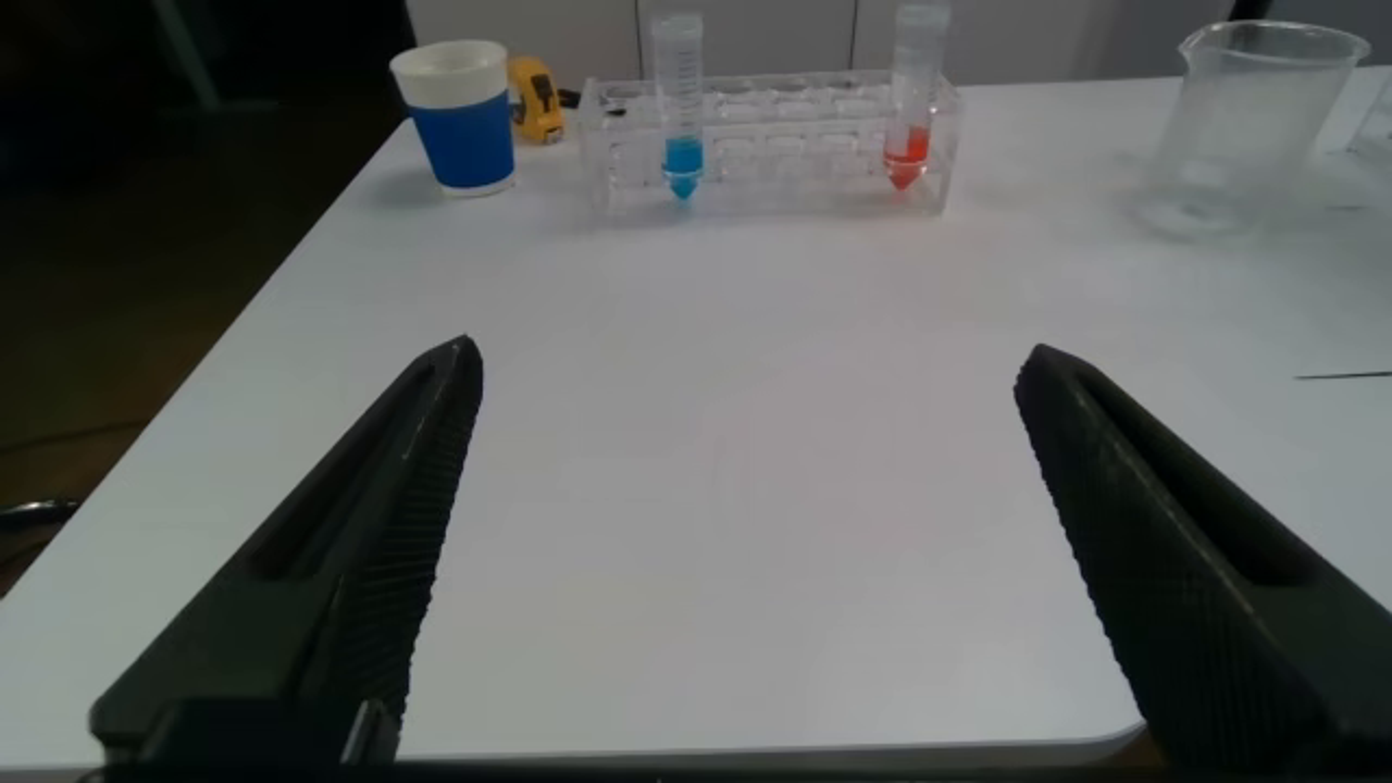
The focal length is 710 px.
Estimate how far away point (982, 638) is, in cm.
23.9
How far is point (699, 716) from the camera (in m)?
0.224
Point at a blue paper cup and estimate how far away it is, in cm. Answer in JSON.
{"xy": [451, 75], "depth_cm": 45.2}
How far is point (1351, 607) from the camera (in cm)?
6.8
